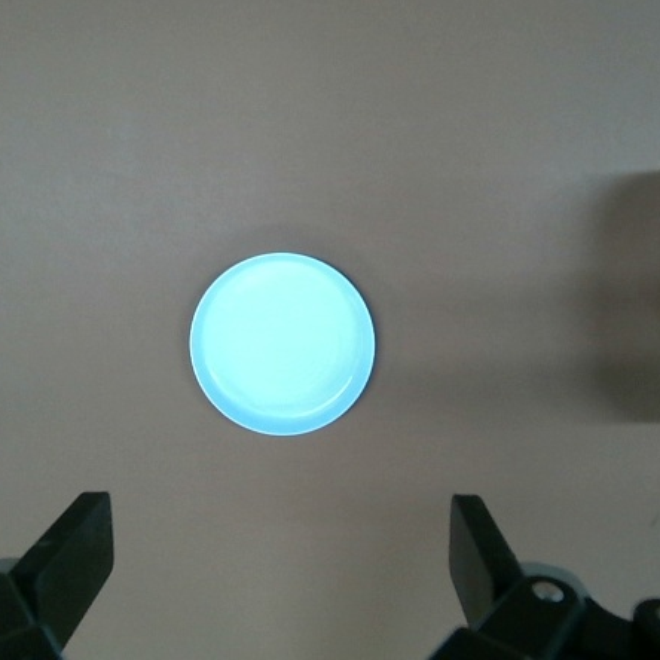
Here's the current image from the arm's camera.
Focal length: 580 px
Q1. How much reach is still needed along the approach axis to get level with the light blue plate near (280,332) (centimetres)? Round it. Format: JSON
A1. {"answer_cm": 43}

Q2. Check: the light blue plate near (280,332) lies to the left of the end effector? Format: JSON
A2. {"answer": true}

